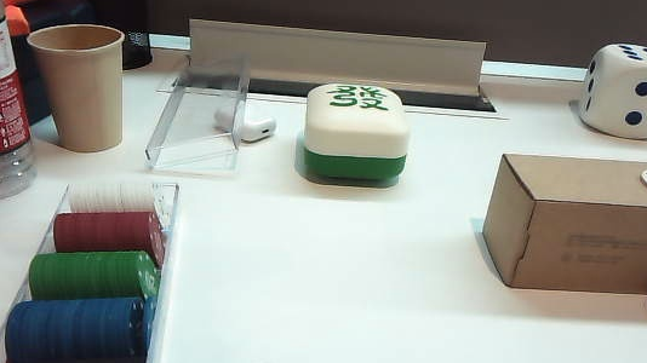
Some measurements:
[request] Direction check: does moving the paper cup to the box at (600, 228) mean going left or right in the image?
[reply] right
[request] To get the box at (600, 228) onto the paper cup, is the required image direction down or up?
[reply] up
